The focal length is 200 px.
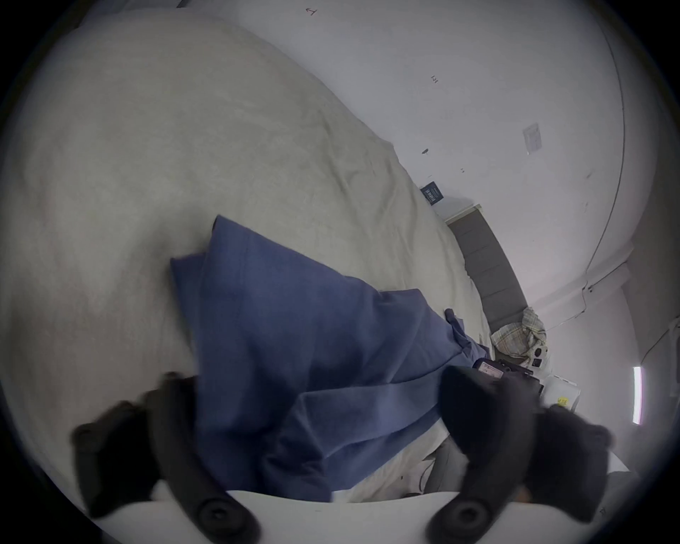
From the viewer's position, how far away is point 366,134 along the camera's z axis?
1.935 ft

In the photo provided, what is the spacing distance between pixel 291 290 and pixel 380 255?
0.531 feet

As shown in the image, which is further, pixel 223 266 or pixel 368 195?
pixel 368 195

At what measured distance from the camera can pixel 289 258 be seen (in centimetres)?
11.1

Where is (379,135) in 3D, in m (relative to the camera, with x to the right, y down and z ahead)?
(0.213, -0.739, 0.916)

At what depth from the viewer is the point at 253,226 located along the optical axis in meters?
0.121

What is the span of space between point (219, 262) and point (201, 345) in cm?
3.7

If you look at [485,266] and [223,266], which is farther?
[485,266]

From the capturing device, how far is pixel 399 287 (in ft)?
0.840

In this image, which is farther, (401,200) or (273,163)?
(401,200)

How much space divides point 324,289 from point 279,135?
17.6 cm

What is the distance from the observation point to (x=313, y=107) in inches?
11.80

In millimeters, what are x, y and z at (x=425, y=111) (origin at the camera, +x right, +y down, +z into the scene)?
(445, -845, 777)

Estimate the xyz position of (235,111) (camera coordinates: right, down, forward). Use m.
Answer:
(-0.103, -0.159, 0.139)

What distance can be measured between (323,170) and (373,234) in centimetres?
10.1

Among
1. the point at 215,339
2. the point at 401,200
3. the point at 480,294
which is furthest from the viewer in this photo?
the point at 480,294

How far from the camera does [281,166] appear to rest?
163 mm

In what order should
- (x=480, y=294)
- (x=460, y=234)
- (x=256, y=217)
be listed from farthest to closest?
(x=460, y=234) → (x=480, y=294) → (x=256, y=217)

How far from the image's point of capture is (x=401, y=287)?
10.12 inches

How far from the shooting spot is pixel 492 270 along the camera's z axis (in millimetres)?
985

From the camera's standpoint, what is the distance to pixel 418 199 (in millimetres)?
756

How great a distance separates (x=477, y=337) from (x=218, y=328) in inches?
35.26

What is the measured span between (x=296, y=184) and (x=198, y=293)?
0.439 ft
